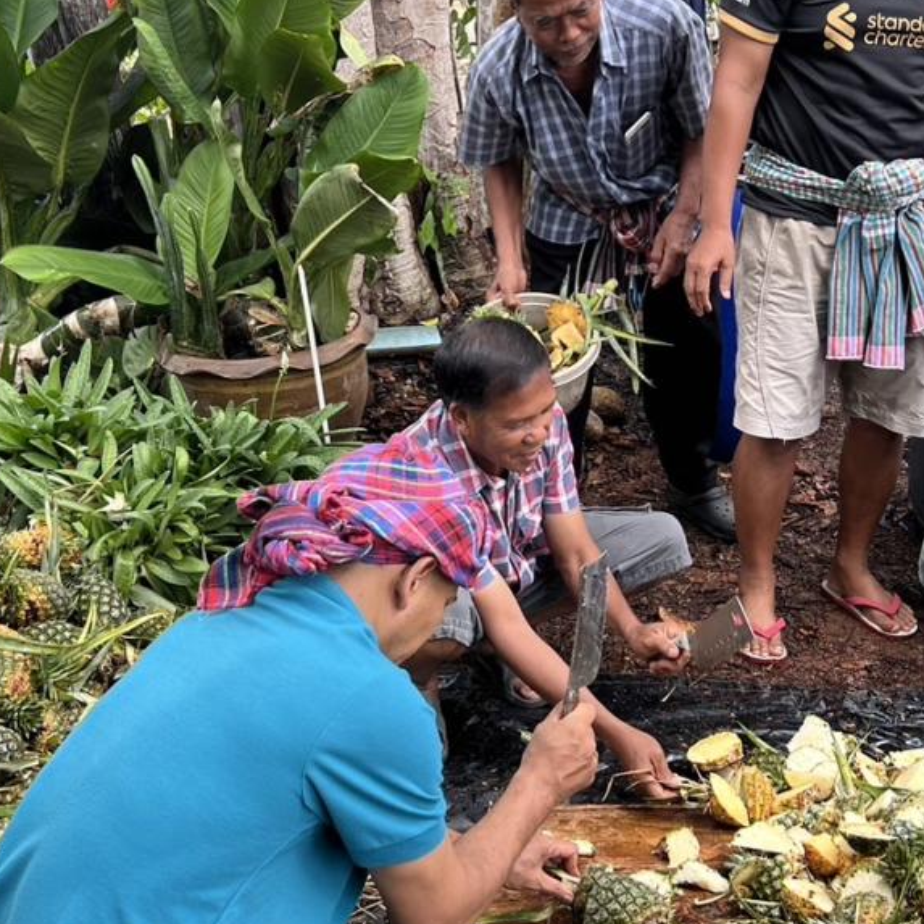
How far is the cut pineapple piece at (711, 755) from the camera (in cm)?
312.1
